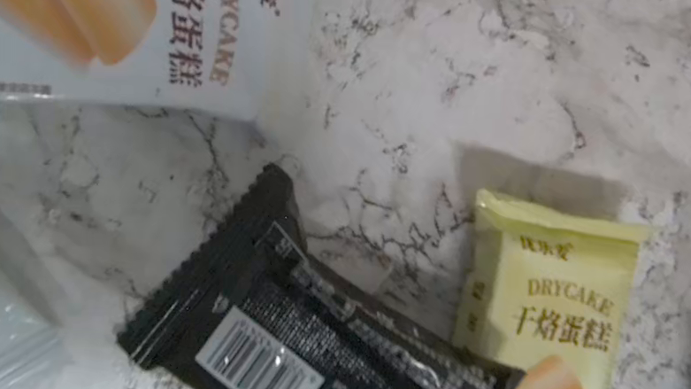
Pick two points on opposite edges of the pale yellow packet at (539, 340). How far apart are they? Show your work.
Real size ≈ 4.3 cm
Edges: (458, 320), (615, 360)
Apparent size = √((615 - 458)² + (360 - 320)²) = 162 px
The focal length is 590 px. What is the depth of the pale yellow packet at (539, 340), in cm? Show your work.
Depth = focal length · real size / apparent size = 590 · 4.3 / 162 = 15.7 cm
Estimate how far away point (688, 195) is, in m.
0.18
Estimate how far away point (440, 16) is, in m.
0.16
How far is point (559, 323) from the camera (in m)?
0.15
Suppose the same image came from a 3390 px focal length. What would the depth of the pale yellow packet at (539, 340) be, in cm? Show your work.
Depth = focal length · real size / apparent size = 3390 · 4.3 / 162 = 90.0 cm
